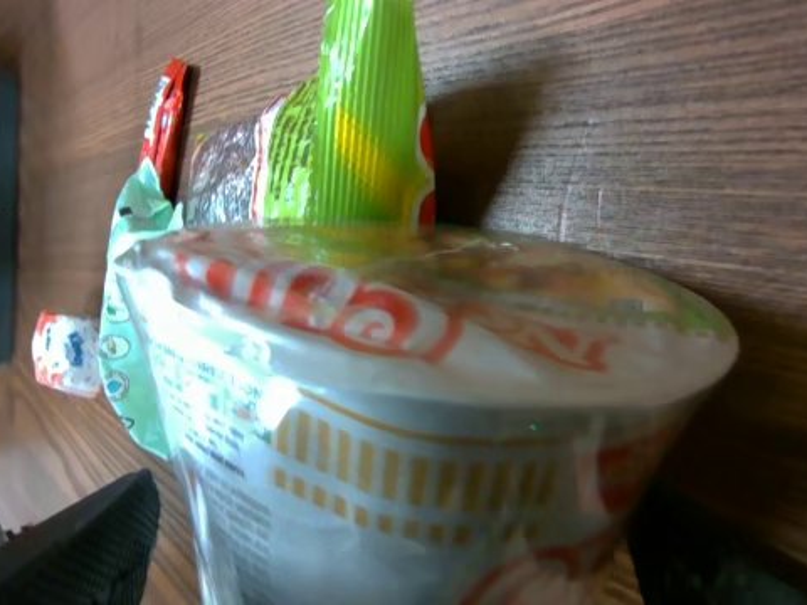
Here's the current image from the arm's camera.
**Question:** Which way would a fan aimed from the red stick pack seen at (168, 103) at the glossy green packet seen at (325, 162) push the air, right or left as seen by the camera?
**Answer:** right

**Question:** Which of the red stick pack seen at (168, 103) or the glossy green packet seen at (325, 162) could a straight wire from the camera reach using the shorter length?
**Answer:** the glossy green packet

**Question:** Suppose the red stick pack seen at (168, 103) gets towed away from the glossy green packet seen at (325, 162). Which side of the red stick pack seen at (168, 103) is at the back, left or right?
**Answer:** right

**Question:** Which of the glossy green packet seen at (325, 162) or the red stick pack seen at (168, 103) could a straight wire from the camera reach only using the longer length?
**Answer:** the red stick pack

